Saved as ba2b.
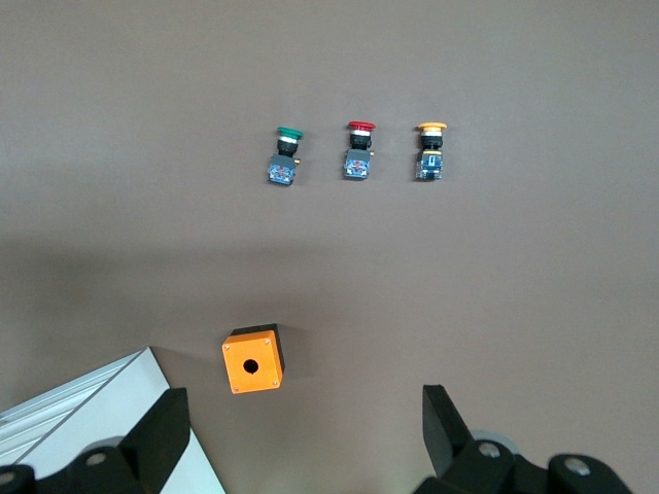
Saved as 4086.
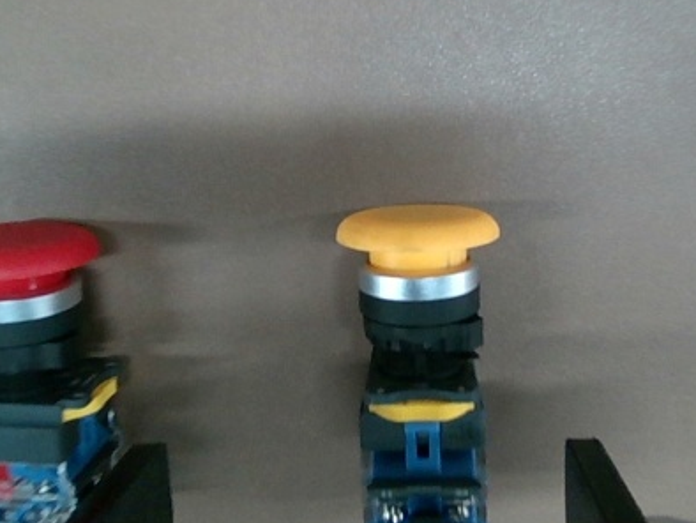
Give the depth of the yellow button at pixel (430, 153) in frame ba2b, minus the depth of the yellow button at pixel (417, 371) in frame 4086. 38cm
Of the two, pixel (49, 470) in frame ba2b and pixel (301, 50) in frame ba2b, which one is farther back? Pixel (301, 50) in frame ba2b
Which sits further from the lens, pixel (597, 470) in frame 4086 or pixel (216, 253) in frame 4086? Pixel (216, 253) in frame 4086
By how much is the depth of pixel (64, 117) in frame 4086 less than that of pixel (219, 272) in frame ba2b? 43cm
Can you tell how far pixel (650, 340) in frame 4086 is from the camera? 18cm
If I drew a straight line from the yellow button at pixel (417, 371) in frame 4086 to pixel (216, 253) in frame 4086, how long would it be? 6cm
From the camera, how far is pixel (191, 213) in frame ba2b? 60cm
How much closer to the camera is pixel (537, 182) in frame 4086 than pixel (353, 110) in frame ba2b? 40cm
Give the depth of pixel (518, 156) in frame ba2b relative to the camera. 58cm
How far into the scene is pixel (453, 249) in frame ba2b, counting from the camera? 60cm
